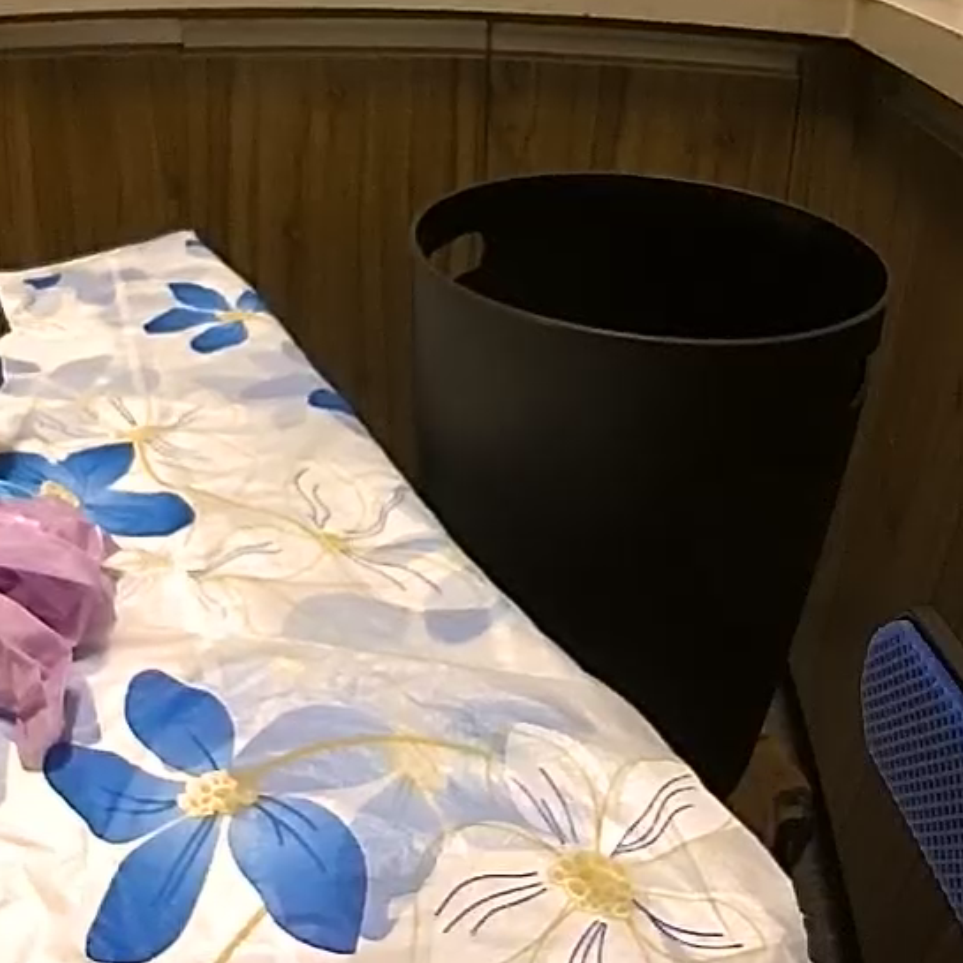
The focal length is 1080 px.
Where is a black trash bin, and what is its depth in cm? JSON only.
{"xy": [640, 363], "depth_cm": 38.4}
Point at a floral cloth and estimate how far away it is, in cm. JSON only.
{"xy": [356, 937], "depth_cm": 24.0}
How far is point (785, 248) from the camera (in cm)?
54.4
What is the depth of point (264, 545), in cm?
38.4
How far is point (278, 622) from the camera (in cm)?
34.1
